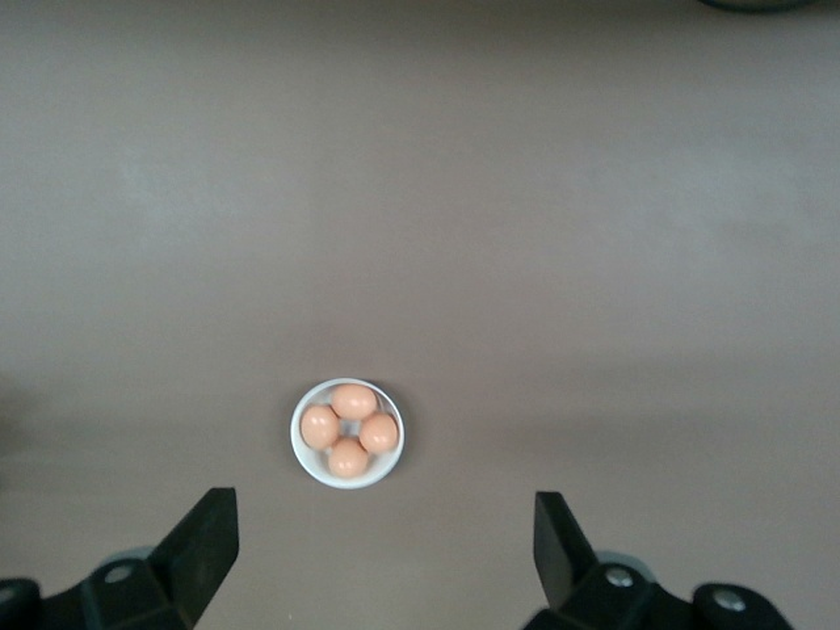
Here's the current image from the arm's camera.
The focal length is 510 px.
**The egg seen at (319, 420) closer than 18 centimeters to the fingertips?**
No.

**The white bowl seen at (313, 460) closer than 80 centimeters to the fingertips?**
Yes.

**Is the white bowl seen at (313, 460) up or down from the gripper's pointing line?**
Down.

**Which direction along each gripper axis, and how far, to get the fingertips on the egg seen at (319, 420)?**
Left by 9.5 centimeters, down by 9.3 centimeters and forward by 36.7 centimeters.

